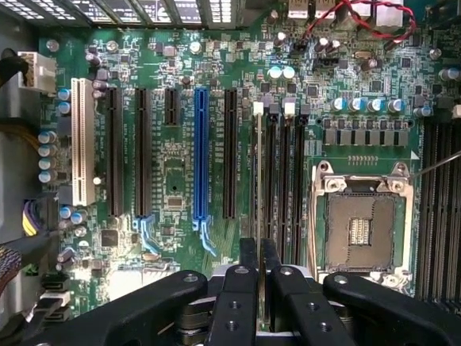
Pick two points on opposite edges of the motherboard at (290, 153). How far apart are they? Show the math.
Real size ~ 27.2 cm
Edge pixels: (41, 169), (428, 145)
Size in pixels = sqrt((428 - 41)**2 + (169 - 145)**2) = 388 px
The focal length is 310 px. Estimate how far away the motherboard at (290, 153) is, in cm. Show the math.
Depth = focal length * real size / size in pixels = 310 * 27.2 / 388 = 21.7 cm
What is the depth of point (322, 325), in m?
0.076
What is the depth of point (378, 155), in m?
0.224
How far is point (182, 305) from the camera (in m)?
0.094
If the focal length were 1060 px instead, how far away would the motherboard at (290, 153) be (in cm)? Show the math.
Depth = focal length * real size / size in pixels = 1060 * 27.2 / 388 = 74.3 cm
